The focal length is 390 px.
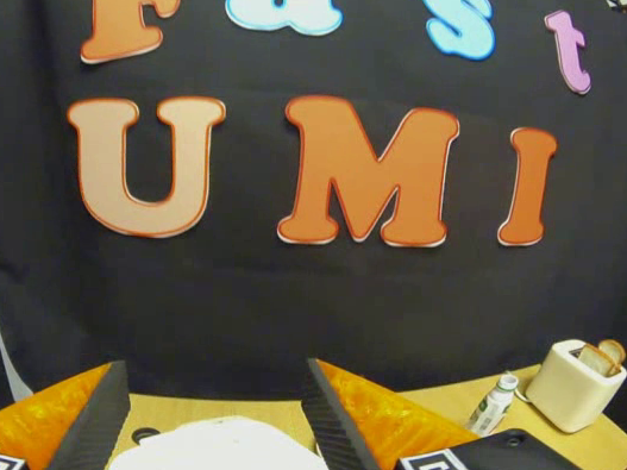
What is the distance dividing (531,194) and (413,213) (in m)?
0.334

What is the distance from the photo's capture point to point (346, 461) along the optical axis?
0.320ft

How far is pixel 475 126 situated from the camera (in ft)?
2.429

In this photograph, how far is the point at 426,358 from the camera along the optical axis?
0.871 m

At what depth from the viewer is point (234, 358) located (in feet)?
2.661

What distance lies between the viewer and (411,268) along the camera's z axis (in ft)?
2.616

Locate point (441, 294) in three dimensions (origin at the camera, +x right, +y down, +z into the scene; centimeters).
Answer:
(29.9, 15.2, 82.7)

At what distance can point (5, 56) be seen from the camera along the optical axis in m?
0.535

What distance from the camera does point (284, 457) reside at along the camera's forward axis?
0.390 m

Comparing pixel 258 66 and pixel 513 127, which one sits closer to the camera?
pixel 258 66

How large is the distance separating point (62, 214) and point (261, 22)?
626 mm

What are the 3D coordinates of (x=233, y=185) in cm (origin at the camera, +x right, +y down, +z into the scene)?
(-14.8, -10.7, 69.9)

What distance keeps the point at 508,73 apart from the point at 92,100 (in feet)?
3.007

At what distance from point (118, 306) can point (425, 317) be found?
692 millimetres

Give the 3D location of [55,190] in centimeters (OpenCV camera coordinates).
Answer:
(-54.4, -10.4, 67.0)

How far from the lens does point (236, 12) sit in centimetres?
61.2

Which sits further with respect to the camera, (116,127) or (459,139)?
(459,139)

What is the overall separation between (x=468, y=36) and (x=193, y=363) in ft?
3.438

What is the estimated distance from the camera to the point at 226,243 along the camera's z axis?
0.731 meters

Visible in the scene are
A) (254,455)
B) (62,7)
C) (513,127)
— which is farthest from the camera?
(513,127)

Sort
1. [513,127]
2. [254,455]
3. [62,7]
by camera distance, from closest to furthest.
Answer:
1. [254,455]
2. [62,7]
3. [513,127]

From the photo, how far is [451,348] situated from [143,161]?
858mm

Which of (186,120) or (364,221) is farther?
(364,221)
